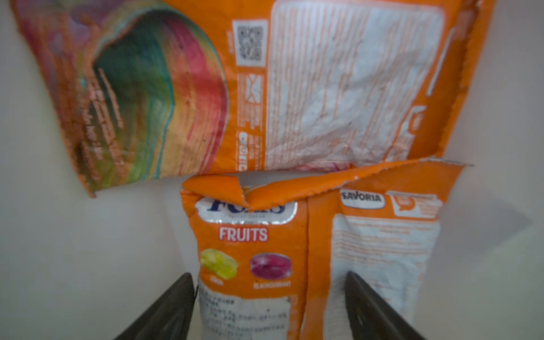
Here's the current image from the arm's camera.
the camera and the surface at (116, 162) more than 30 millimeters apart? Yes
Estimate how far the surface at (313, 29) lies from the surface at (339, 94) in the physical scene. Roughly 23 millimeters
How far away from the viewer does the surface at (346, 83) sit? Roughly 71 millimeters
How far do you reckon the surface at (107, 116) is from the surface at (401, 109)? Roughly 112 millimeters
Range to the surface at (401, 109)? Roughly 78 millimeters
